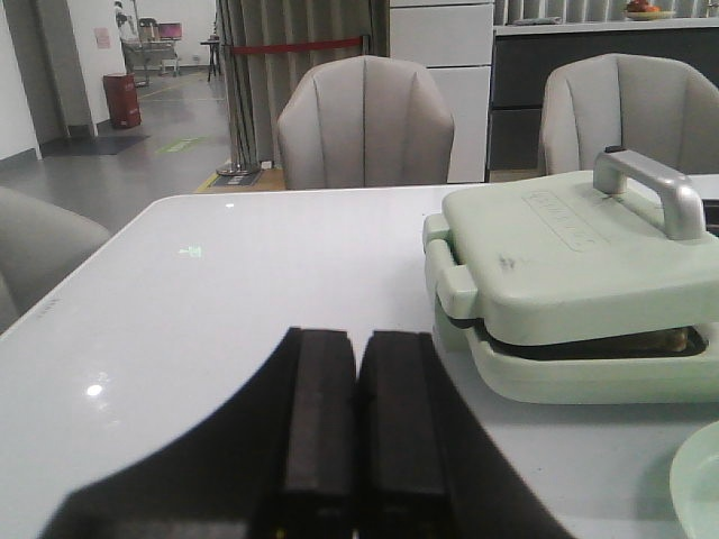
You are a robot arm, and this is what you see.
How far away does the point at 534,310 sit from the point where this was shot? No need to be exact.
~34 cm
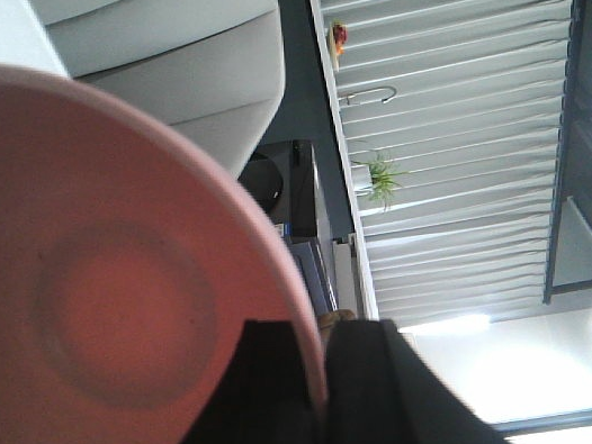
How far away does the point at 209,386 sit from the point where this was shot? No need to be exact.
~15 cm
